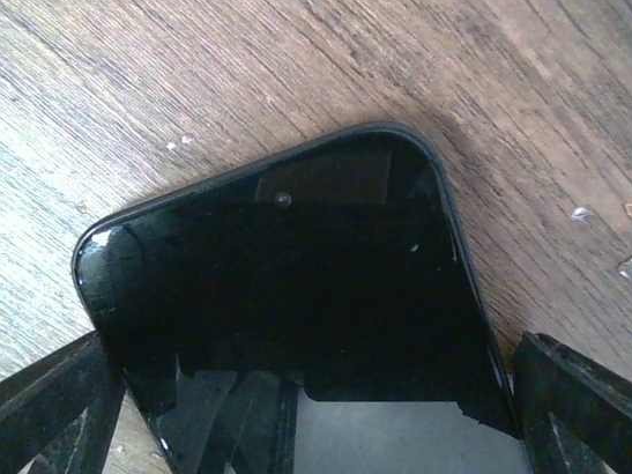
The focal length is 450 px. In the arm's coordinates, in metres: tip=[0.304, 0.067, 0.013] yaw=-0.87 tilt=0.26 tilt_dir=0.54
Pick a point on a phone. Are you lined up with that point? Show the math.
Phone: pixel (285, 306)
Spot straight below the gripper: (318, 359)
Gap right in the picture ≈ -0.007 m
Gap up in the picture ≈ 0.015 m
Picture right, in the arm's axes = (cos(yaw), sin(yaw)) = (cos(-0.87), sin(-0.87)) = (0.645, -0.764)
Picture up, in the arm's axes = (-sin(yaw), cos(yaw)) = (0.764, 0.645)
Move = gap right * picture right + gap up * picture up = -0.007 * (0.645, -0.764) + 0.015 * (0.764, 0.645) = (0.007, 0.015) m
New position = tip + move = (0.304, 0.067) + (0.007, 0.015) = (0.311, 0.082) m
Distance to move = sqrt(0.007^2 + 0.015^2) = 0.017 m
Lined up (within 0.02 m)? 0.017 < 0.02, so yes
